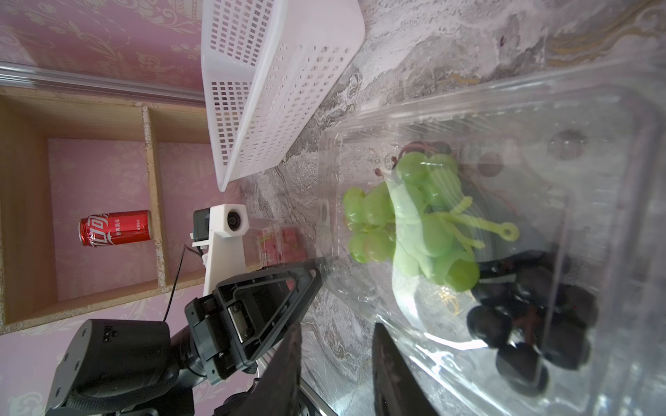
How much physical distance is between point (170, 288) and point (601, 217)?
644 millimetres

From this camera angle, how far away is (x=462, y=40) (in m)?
0.16

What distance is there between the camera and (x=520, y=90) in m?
0.13

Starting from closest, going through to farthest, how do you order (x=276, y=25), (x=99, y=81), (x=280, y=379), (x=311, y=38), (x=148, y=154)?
1. (x=280, y=379)
2. (x=276, y=25)
3. (x=311, y=38)
4. (x=148, y=154)
5. (x=99, y=81)

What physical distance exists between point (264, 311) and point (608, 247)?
0.23 m

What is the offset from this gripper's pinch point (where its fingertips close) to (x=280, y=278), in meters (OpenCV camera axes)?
(-0.044, 0.006, 0.096)

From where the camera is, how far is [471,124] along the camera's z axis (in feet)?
0.52

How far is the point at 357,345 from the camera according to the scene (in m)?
0.29

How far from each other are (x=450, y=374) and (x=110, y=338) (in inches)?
10.86

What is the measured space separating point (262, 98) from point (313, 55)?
56 mm

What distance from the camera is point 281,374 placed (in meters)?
0.07

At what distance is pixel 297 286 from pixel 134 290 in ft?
1.77

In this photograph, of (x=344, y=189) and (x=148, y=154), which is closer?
(x=344, y=189)

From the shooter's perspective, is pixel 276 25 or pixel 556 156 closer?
pixel 556 156

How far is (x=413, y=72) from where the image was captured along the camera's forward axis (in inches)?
7.50

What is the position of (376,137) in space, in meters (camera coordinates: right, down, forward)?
(0.043, -0.061, 0.229)

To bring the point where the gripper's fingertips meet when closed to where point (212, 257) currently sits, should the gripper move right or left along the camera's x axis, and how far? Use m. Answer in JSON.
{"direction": "left", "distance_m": 0.118}

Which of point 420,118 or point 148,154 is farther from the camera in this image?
point 148,154

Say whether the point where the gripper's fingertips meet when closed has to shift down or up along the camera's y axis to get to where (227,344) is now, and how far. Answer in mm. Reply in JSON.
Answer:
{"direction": "down", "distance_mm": 56}

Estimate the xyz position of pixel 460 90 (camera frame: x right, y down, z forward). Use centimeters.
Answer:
(8.7, -7.2, 15.9)

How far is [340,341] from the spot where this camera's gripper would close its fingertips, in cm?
25.8

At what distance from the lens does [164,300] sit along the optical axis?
2.147 feet

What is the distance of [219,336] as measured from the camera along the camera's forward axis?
19.0 cm

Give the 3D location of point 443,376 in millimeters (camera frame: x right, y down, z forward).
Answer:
(91, 132, 192)

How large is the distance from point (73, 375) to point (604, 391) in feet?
1.09

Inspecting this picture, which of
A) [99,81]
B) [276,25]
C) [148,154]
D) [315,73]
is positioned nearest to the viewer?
[276,25]

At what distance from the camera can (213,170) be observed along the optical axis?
765 millimetres
